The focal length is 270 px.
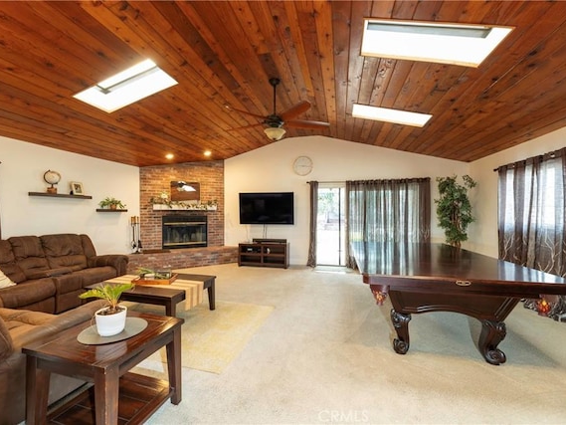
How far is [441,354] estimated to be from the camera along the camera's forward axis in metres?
2.51

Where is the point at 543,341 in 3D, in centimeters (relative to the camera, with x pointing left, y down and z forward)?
(-256, 127, 275)

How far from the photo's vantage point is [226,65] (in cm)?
276

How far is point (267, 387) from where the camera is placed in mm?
2015

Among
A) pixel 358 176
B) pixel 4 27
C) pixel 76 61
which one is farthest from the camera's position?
pixel 358 176

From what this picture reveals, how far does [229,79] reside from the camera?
3053 mm

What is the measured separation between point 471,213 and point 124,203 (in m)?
7.10

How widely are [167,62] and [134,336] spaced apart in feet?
7.88

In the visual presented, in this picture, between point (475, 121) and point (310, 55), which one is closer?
point (310, 55)

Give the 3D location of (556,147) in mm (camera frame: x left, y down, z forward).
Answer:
(-3303, -783, 3390)

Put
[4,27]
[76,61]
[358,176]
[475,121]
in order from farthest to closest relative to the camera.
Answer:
1. [358,176]
2. [475,121]
3. [76,61]
4. [4,27]

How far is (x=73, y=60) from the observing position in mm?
2319

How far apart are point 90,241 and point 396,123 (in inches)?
212

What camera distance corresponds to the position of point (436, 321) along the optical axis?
327cm

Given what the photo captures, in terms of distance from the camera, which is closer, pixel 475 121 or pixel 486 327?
pixel 486 327

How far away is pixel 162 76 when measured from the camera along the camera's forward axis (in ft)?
9.66

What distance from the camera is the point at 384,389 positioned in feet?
6.59

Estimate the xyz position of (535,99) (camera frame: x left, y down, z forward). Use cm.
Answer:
(-247, -111, 274)

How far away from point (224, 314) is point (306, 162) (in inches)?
160

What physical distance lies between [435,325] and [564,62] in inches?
105

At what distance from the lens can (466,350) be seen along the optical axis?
2581mm

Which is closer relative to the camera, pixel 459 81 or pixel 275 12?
pixel 275 12

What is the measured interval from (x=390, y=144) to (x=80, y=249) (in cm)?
601
